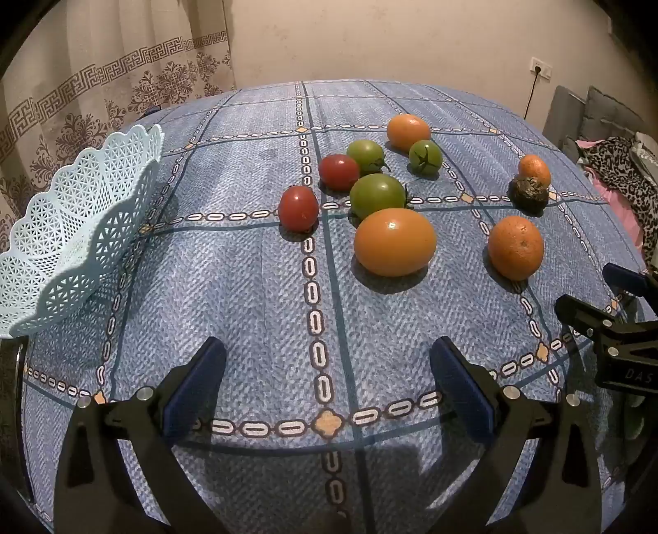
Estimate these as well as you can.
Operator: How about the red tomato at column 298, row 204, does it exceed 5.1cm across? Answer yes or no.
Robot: No
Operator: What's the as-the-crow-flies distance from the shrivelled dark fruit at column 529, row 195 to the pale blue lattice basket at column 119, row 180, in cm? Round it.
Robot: 37
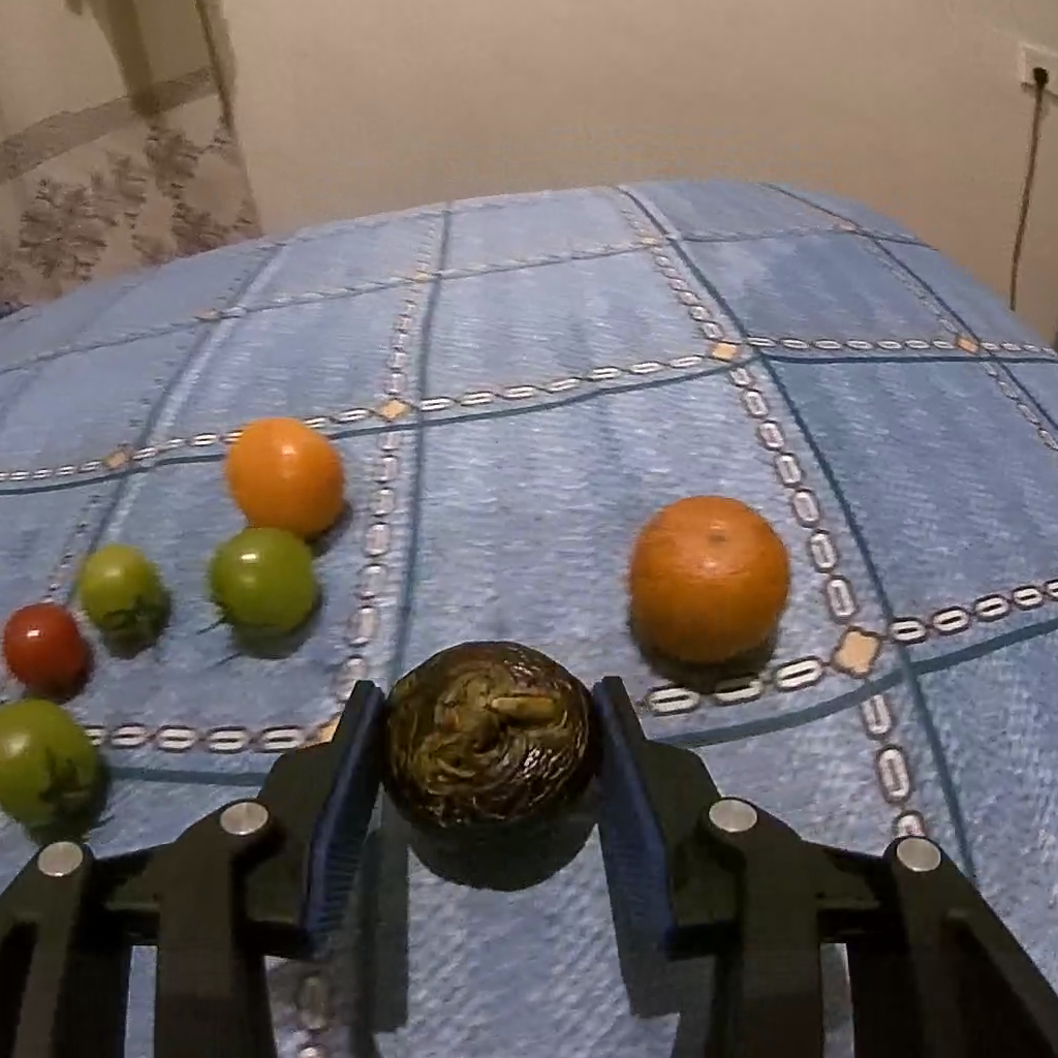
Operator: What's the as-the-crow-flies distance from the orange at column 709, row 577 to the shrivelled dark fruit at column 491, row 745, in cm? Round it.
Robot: 6
